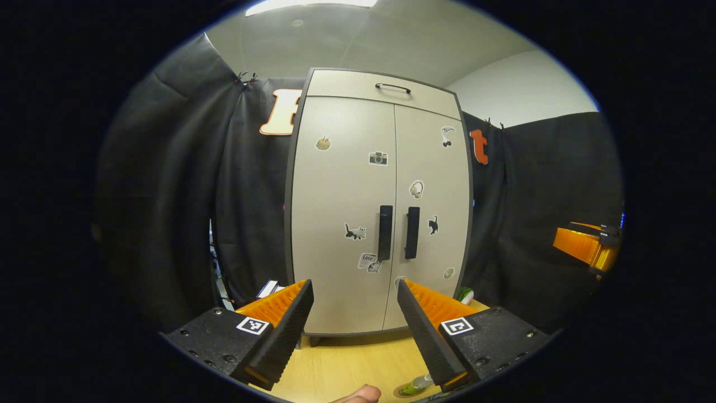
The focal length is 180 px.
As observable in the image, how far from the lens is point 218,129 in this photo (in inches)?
20.87

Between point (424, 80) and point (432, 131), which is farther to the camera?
point (424, 80)

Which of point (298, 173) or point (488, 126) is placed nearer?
point (298, 173)

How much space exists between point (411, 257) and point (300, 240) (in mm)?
269

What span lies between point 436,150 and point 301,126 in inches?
14.40

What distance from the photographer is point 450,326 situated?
6.2cm

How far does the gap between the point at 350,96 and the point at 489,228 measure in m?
1.154

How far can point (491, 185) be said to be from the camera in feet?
3.036

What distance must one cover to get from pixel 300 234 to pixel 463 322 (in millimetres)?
377

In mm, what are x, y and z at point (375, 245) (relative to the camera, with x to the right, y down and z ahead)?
(43, 113, 417)

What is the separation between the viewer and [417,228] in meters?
0.401

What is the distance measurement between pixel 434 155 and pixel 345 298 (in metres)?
0.497

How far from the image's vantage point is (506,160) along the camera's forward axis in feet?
3.004

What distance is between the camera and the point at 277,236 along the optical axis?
2.352 feet

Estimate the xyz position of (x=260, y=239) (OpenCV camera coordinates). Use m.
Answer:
(-0.425, 0.177, 0.697)

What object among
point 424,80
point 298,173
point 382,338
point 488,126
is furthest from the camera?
point 424,80

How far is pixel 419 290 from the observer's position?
0.122 metres

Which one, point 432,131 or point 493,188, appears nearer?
point 432,131

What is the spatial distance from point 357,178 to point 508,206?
1153mm

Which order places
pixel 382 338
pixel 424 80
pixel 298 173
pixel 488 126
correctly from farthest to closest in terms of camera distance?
pixel 424 80 → pixel 488 126 → pixel 382 338 → pixel 298 173

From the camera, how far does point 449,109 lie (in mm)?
456

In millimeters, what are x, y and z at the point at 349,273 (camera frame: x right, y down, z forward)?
(-18, 193, 409)

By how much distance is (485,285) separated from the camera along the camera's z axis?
3.099 feet
